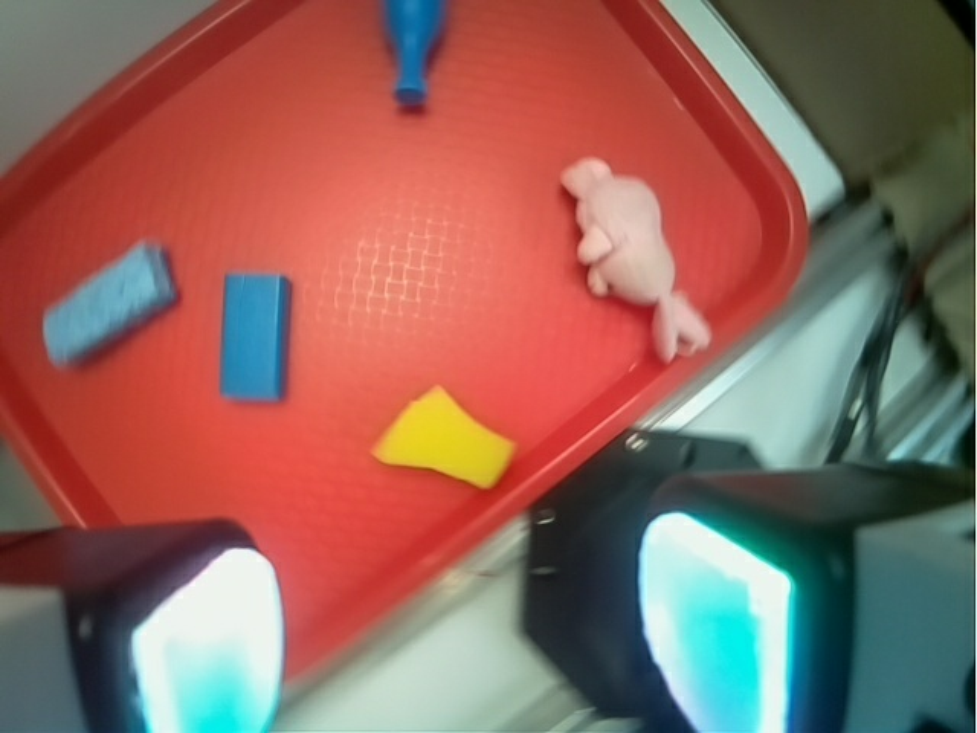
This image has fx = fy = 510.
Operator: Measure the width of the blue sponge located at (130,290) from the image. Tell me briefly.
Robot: Something like 3.1 cm.
